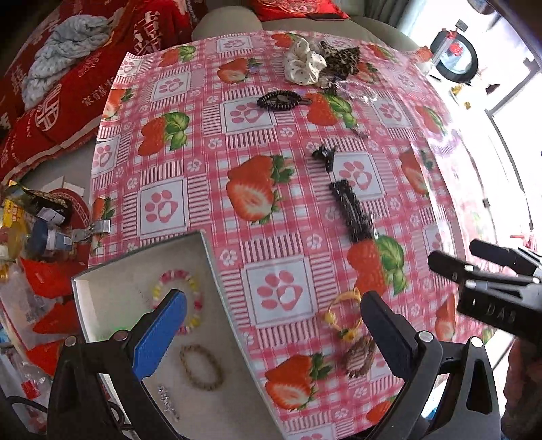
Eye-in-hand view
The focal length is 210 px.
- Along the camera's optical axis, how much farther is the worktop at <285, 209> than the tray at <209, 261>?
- 5.0 cm
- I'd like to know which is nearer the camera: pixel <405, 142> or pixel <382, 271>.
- pixel <382, 271>
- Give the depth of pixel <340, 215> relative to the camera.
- 24.5 cm
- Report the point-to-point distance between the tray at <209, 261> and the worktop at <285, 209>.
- 10.4 cm
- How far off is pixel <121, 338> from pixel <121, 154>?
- 30.6 cm
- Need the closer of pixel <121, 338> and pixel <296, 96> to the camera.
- pixel <121, 338>
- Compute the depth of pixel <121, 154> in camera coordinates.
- 24.9 cm
